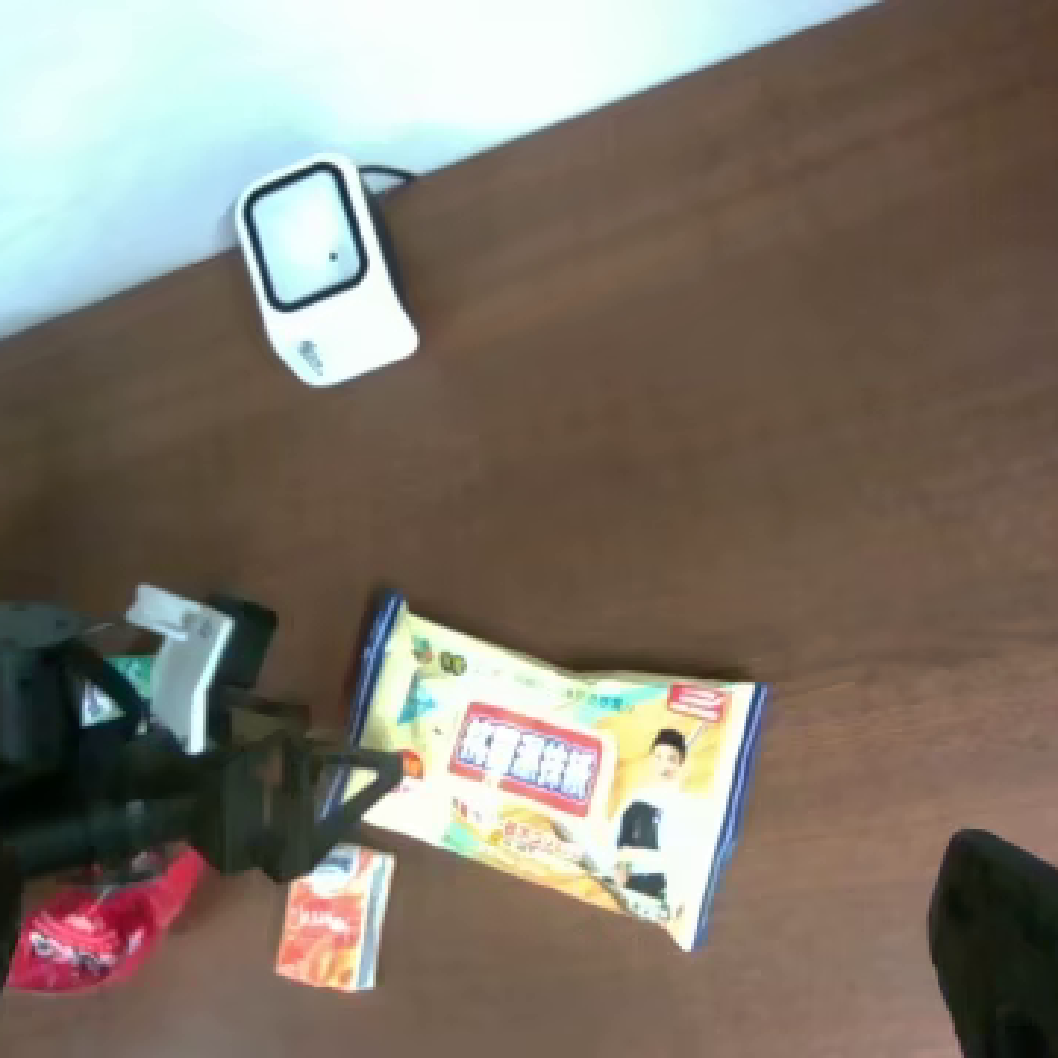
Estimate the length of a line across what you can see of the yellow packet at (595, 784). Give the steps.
Actual span ≈ 22.8 cm
Edges: (354, 726), (740, 820)
Apparent span = √((740 - 354)² + (820 - 726)²) = 397 px
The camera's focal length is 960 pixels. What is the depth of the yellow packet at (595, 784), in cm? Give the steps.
Depth = focal length × actual span / apparent span = 960 × 22.8 / 397 = 55.1 cm
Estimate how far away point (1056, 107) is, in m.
0.565
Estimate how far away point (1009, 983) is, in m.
0.082
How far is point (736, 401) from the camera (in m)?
0.573
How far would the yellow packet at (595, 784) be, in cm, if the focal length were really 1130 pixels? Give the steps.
Depth = focal length × actual span / apparent span = 1130 × 22.8 / 397 = 64.9 cm
